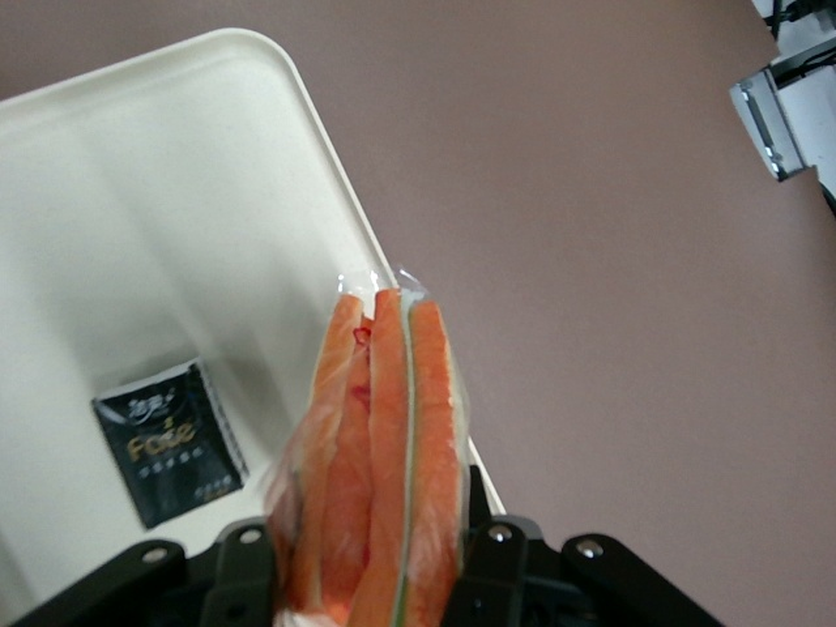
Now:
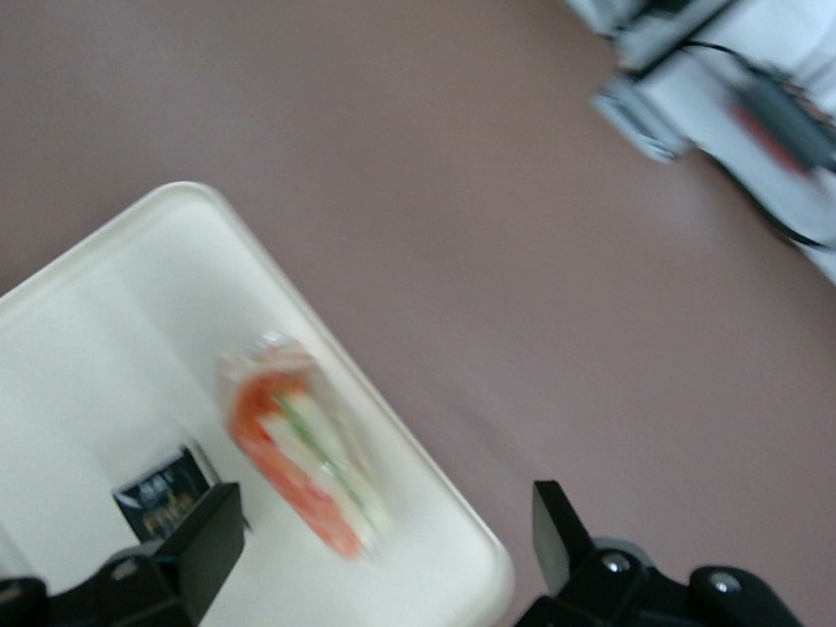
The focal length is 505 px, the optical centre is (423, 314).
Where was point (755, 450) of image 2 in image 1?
[777, 495]
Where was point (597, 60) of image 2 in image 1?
[743, 43]
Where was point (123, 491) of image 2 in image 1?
[105, 399]
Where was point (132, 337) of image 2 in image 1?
[146, 212]
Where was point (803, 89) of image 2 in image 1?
out of view
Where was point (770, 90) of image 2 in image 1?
out of view
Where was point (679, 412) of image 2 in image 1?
[720, 443]
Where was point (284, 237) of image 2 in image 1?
[359, 139]
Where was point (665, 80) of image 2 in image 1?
[802, 90]
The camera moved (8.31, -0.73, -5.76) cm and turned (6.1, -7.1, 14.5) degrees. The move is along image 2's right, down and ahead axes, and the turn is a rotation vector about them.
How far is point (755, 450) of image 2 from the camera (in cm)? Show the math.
Match in image 1: (777, 495)
Lens distortion: small
With the camera's turn undone = (777, 495) rotated by (-6.1, 7.1, -14.5) degrees = (945, 462)
Disparity in x = 945 − 755 = 190 px
Pixels from centre = 945 − 423 = 522 px
Depth = (focal length × move right − pixels from centre × move ahead) ÷ disparity = (505 × 8.31 − 522 × (-5.76)) ÷ 190 = (4196.55 − (-3006.72)) ÷ 190 = 7203.27 ÷ 190 = 37.9 cm
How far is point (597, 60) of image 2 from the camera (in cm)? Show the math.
Match in image 1: (743, 43)
Lens distortion: small
With the camera's turn undone = (743, 43) rotated by (-6.1, 7.1, -14.5) degrees = (739, 11)
Disparity in x = 739 − 597 = 142 px
Pixels from centre = 739 − 423 = 316 px
Depth = (focal length × move right − pixels from centre × move ahead) ÷ disparity = (505 × 8.31 − 316 × (-5.76)) ÷ 142 = (4196.55 − (-1820.16)) ÷ 142 = 6016.71 ÷ 142 = 42.4 cm
